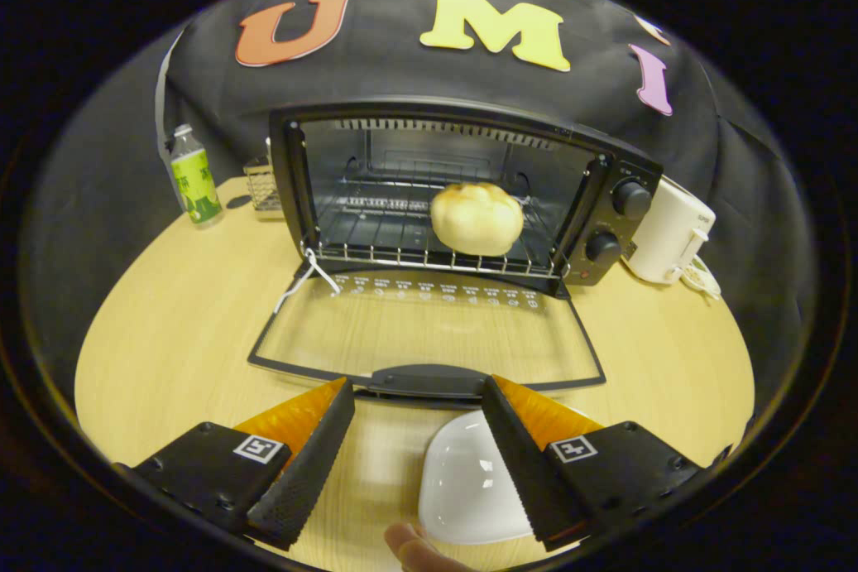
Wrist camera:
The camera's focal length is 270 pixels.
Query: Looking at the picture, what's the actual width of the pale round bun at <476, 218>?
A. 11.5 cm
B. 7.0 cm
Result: B. 7.0 cm
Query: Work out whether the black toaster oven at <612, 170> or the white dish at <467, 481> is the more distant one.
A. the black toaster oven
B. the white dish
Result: A. the black toaster oven
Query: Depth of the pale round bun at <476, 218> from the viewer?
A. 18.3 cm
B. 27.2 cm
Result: A. 18.3 cm
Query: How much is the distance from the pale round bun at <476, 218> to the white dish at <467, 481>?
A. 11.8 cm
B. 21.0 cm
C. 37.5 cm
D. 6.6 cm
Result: B. 21.0 cm
